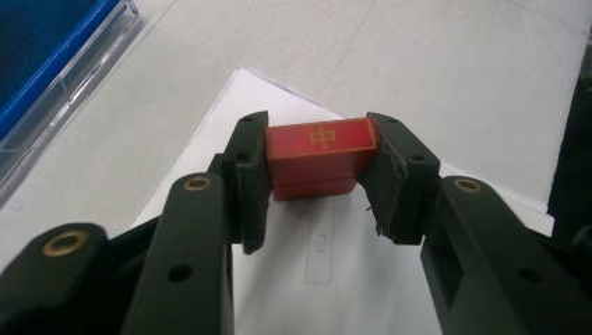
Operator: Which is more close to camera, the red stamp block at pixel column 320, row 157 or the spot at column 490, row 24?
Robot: red stamp block at pixel column 320, row 157
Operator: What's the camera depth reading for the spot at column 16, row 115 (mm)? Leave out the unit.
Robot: 117
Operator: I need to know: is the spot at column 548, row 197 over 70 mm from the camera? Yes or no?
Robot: Yes.
